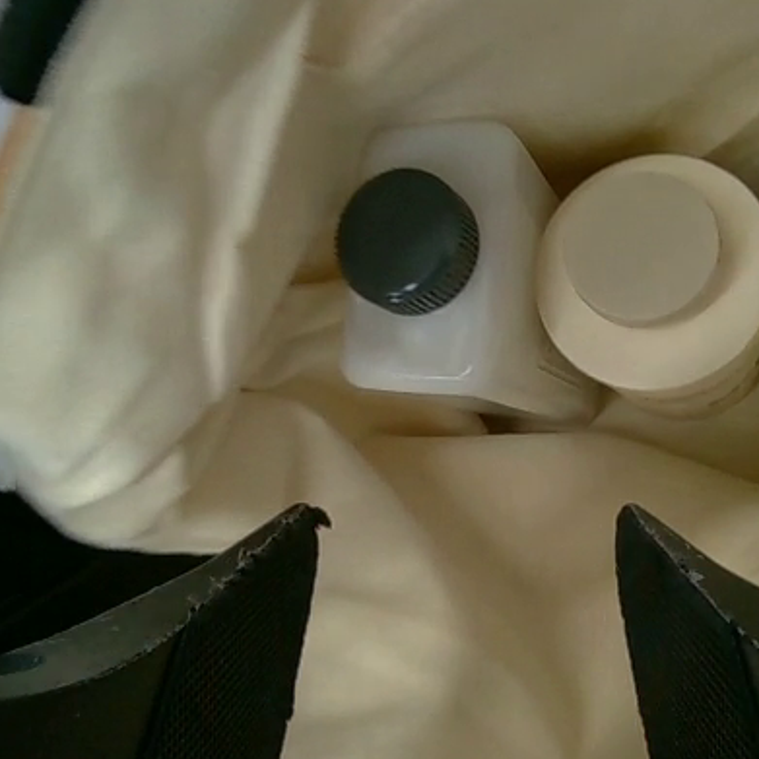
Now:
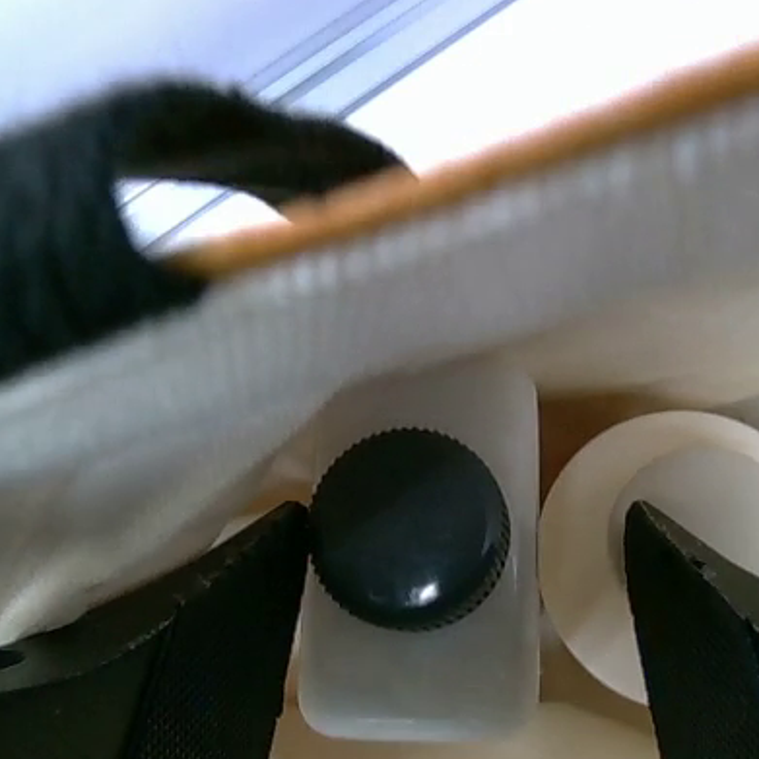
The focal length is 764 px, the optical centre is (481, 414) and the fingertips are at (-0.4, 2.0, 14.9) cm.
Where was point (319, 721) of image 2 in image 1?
[357, 377]
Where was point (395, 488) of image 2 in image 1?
[394, 215]
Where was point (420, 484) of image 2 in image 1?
[411, 211]
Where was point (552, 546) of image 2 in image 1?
[542, 265]
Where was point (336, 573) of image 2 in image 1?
[355, 270]
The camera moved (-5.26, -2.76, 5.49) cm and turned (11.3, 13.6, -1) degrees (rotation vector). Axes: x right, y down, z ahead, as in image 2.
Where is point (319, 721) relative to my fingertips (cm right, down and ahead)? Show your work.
Match in image 1: (357, 377)
Lens distortion: small
With the camera's turn undone = (357, 377) rotated by (-11.3, -13.6, 1) degrees = (156, 528)
Shift in y = 528 - 721 = -193 px
Pixels from centre = 528 - 414 = 114 px
Depth = (focal length * move down - pixels from centre * move ahead) / shift = (764 * (-2.76) - 114 * 5.49) / (-193) = (-2108.64 - 625.86) / (-193) = -2734.5 / (-193) = 14.2 cm
Right of the camera = (x - centre x) * depth / focal length = (319 - 481) * 14.2 / 764 = -3.0 cm
Down from the camera = (y - centre y) * depth / focal length = (721 - 414) * 14.2 / 764 = 5.7 cm
Offset = (right, down, depth) - fingertips = (-3.0, 5.7, 14.2) - (-0.4, 2.0, 14.9) = (-2.6, 3.7, -0.7) cm
Is that point where the fingertips would close? no
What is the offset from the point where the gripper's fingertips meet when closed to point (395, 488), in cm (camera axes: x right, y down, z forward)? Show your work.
Match in image 1: (394, 215)
Lens distortion: small
With the camera's turn undone = (394, 215) rotated by (-11.3, -13.6, 1) degrees = (209, 361)
Shift in x = 209 - 395 = -186 px
Pixels from centre = 209 - 481 = -272 px
Depth = (focal length * move right - pixels from centre * move ahead) / shift = (764 * (-5.26) - (-272) * 5.49) / (-186) = (-4018.64 - (-1493.28)) / (-186) = -2525.36 / (-186) = 13.6 cm
Right of the camera = (x - centre x) * depth / focal length = (395 - 481) * 13.6 / 764 = -1.5 cm
Down from the camera = (y - centre y) * depth / focal length = (488 - 414) * 13.6 / 764 = 1.3 cm
Offset = (right, down, depth) - fingertips = (-1.5, 1.3, 13.6) - (-0.4, 2.0, 14.9) = (-1.1, -0.7, -1.3) cm
Is that point where the fingertips would close? maybe
